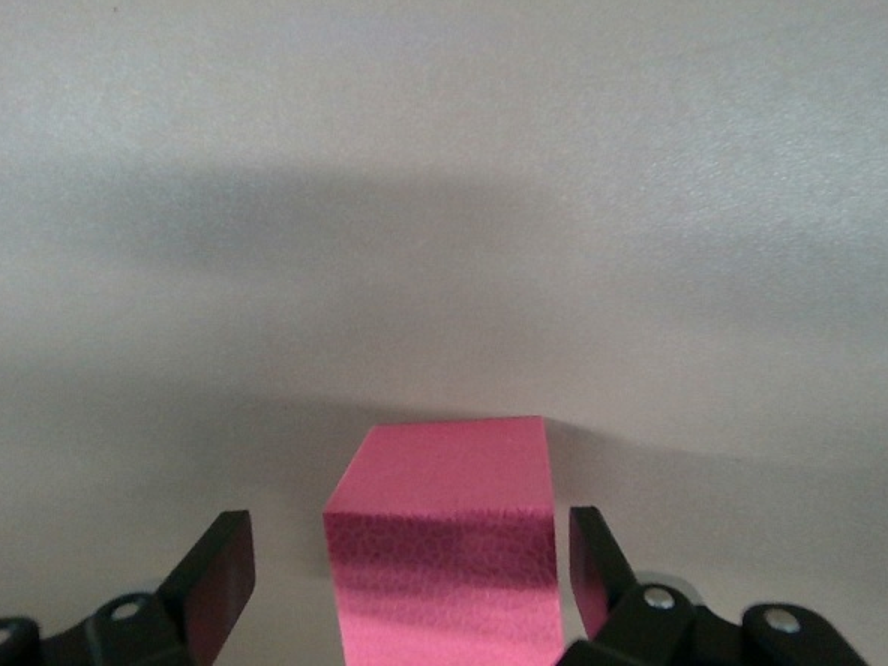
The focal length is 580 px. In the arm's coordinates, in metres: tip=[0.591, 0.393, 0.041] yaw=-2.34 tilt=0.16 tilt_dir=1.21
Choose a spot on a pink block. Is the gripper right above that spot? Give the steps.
Pink block: at (438, 515)
Going straight down, the gripper lands at: (412, 519)
Error right in the image ≈ 0.010 m
Error up in the image ≈ 0.011 m
Image right, in the arm's axes = (cos(yaw), sin(yaw)) = (cos(-2.34), sin(-2.34)) = (-0.696, -0.718)
Image up, in the arm's axes = (-sin(yaw), cos(yaw)) = (0.718, -0.696)
Move = error right × image right + error up × image up = 0.010 × (-0.696, -0.718) + 0.011 × (0.718, -0.696) = (0.001, -0.015) m
New position = tip + move = (0.591, 0.393) + (0.001, -0.015) = (0.592, 0.378) m
Length of the move = √(0.001² + (-0.015)²) = 0.015 m
Lined up (within 0.02 m)? 0.015 < 0.02, so yes
